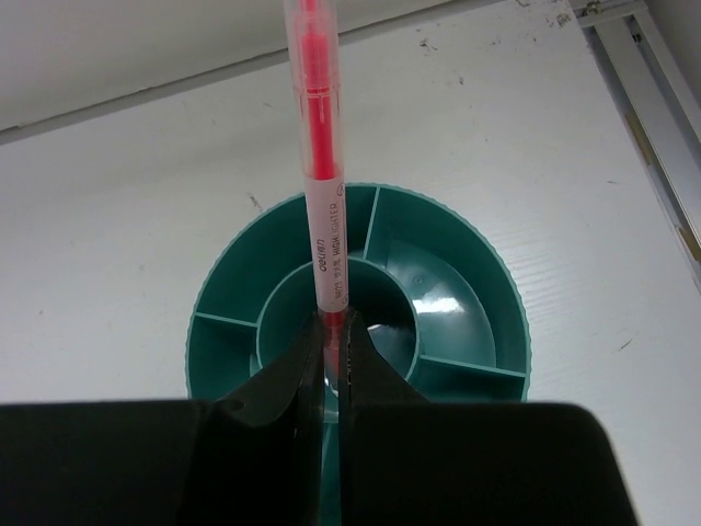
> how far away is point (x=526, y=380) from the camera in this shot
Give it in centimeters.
Approximately 16.6cm.
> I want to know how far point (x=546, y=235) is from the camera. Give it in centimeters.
Approximately 27.7cm.
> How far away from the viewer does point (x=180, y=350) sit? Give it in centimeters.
Approximately 29.5cm.
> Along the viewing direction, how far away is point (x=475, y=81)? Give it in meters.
Approximately 0.316m.
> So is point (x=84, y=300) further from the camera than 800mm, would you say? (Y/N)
N.
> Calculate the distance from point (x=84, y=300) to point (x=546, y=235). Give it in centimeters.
Approximately 32.9cm.
